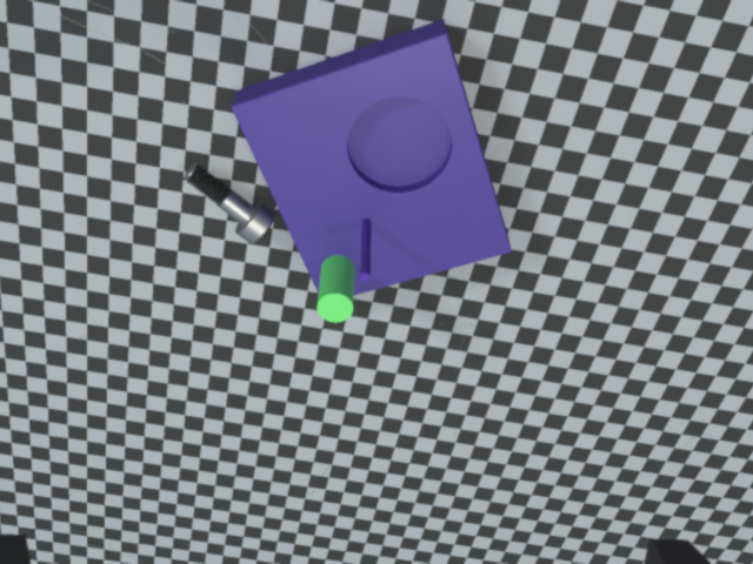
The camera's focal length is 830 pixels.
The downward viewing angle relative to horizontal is 55 deg.
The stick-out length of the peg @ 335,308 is 1 in.
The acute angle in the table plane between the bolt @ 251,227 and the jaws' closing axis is 42 deg.
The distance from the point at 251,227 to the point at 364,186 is 2 in.
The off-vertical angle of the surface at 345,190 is 90 deg.
